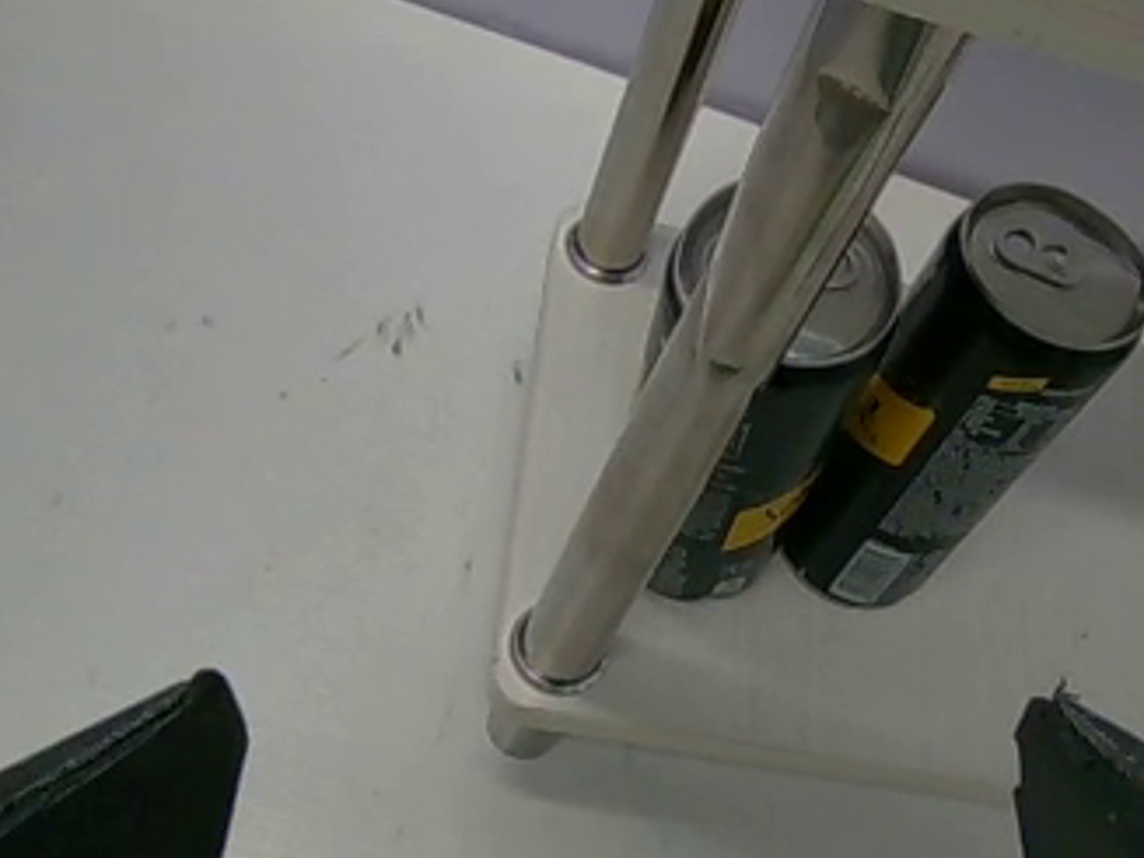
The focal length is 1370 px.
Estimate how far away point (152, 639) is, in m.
0.45
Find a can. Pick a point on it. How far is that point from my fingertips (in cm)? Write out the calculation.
Where the fingertips would meet: at (622, 722), depth ≈ 14.9 cm
Can: at (1037, 295), depth ≈ 34.2 cm
Ahead = object depth − fingertip depth = 34.2 − 14.9 = 19.3 cm
Right of the fingertips ≈ 9.6 cm
Down from the fingertips ≈ -8.3 cm
Total distance = √(ahead² + right² + down²) = √(19.3² + 9.6² + (-8.3)²) = 23.1 cm
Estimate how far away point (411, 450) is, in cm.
51.1
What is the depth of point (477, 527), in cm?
50.4
